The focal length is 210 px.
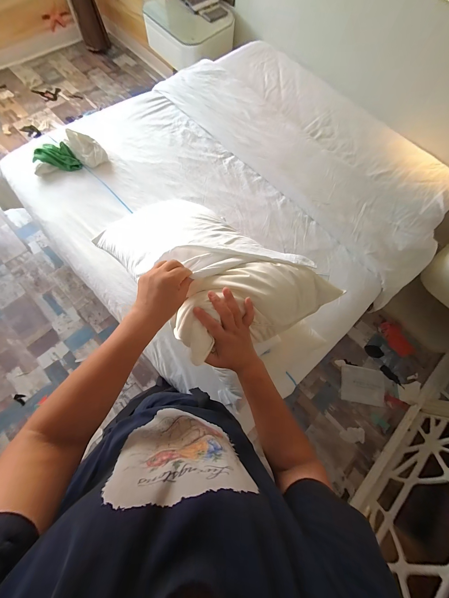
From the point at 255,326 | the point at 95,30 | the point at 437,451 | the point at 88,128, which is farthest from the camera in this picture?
the point at 95,30

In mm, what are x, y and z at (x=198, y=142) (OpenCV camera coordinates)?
(-138, -827, 1133)

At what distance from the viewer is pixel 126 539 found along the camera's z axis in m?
0.181

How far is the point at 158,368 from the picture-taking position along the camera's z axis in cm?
83.8

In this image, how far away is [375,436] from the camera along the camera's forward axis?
1.171m

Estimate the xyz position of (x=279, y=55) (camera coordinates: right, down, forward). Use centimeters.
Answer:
(33.3, -148.5, 131.2)

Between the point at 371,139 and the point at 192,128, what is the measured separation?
965mm

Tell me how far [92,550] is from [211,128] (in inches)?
58.31

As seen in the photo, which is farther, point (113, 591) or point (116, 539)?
point (116, 539)

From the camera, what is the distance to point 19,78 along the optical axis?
168.2cm

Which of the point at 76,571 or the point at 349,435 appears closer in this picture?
the point at 76,571

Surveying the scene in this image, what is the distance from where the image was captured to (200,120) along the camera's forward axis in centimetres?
116.1

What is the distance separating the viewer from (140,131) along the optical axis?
1132mm

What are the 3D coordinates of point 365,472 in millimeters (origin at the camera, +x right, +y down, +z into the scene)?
(738, 908, 1127)

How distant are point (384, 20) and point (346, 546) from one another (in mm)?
2388

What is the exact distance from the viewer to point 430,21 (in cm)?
119.2

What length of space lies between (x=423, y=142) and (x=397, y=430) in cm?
179.3

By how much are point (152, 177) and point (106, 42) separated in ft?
6.124

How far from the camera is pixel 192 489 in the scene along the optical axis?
0.735 ft

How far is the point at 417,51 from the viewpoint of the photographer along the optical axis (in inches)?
50.52

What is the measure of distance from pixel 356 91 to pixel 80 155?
75.71 inches

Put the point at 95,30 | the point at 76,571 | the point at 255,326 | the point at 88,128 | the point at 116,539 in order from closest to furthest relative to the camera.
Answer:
the point at 76,571
the point at 116,539
the point at 255,326
the point at 88,128
the point at 95,30

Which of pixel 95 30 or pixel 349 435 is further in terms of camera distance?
pixel 95 30
